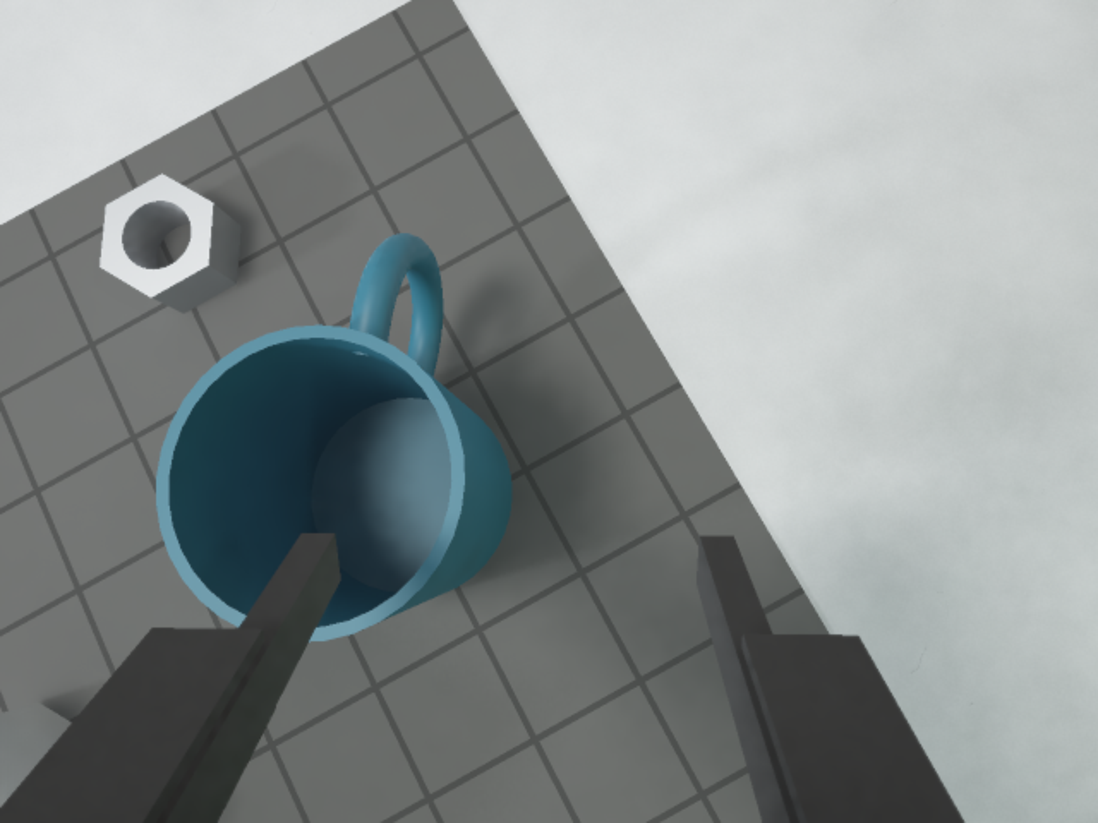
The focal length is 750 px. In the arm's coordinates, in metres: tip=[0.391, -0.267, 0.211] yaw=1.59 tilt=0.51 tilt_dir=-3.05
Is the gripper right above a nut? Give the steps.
Nut: pixel (148, 230)
Going straight down, the gripper lands at: (555, 542)
Offset right in the image: about -0.147 m
Offset up in the image: about 0.110 m
Image right, in the arm's axes = (cos(yaw), sin(yaw)) = (cos(1.59), sin(1.59)) = (-0.019, 1.000)
Image up, in the arm's axes = (-sin(yaw), cos(yaw)) = (-1.000, -0.019)
Move = offset right * image right + offset up * image up = -0.147 * (-0.019, 1.000) + 0.110 * (-1.000, -0.019) = (-0.107, -0.149) m
New position = tip + move = (0.391, -0.267) + (-0.107, -0.149) = (0.284, -0.416) m
Length of the move = sqrt((-0.107)^2 + (-0.149)^2) = 0.183 m
Lined up (within 0.02 m)? 0.183 >= 0.02, so no
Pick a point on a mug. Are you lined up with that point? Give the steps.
Mug: pixel (335, 460)
Going straight down, the gripper lands at: (555, 542)
Offset right in the image: about -0.076 m
Offset up in the image: about 0.027 m
Image right, in the arm's axes = (cos(yaw), sin(yaw)) = (cos(1.59), sin(1.59)) = (-0.019, 1.000)
Image up, in the arm's axes = (-sin(yaw), cos(yaw)) = (-1.000, -0.019)
Move = offset right * image right + offset up * image up = -0.076 * (-0.019, 1.000) + 0.027 * (-1.000, -0.019) = (-0.026, -0.077) m
New position = tip + move = (0.391, -0.267) + (-0.026, -0.077) = (0.365, -0.344) m
Length of the move = sqrt((-0.026)^2 + (-0.077)^2) = 0.081 m
Lined up (within 0.02 m)? 0.081 >= 0.02, so no
